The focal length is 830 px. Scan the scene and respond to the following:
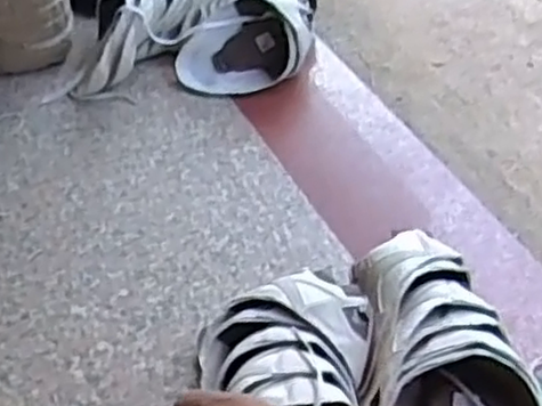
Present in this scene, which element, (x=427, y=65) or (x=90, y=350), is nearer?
(x=90, y=350)

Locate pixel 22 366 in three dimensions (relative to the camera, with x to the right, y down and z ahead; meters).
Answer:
(-0.300, 0.196, 1.011)

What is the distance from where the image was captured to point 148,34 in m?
1.394

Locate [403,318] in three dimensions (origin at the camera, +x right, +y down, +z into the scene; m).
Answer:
(0.144, 0.125, 0.924)

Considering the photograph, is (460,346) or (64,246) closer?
(460,346)

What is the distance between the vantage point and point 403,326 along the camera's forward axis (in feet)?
3.006

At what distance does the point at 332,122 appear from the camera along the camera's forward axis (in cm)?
141.4

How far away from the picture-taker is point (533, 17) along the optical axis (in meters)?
1.782

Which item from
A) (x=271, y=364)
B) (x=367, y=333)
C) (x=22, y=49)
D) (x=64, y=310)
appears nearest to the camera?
(x=271, y=364)

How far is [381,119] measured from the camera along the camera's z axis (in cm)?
138.6

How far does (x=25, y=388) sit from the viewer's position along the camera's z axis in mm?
992

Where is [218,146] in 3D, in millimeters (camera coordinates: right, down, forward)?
(-84, -90, 1311)

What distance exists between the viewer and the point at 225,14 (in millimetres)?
1424

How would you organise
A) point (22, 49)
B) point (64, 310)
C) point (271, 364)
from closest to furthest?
point (271, 364) < point (64, 310) < point (22, 49)

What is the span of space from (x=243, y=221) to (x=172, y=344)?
0.752 ft

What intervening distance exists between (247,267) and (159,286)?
12.1cm

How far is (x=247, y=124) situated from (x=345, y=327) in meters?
0.525

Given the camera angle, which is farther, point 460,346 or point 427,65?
point 427,65

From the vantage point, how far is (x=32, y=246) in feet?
3.787

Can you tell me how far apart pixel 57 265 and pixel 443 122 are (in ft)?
2.238

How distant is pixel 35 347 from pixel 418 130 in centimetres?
69.9

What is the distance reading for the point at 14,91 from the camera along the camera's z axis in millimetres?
1417

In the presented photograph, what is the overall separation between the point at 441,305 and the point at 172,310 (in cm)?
34.5
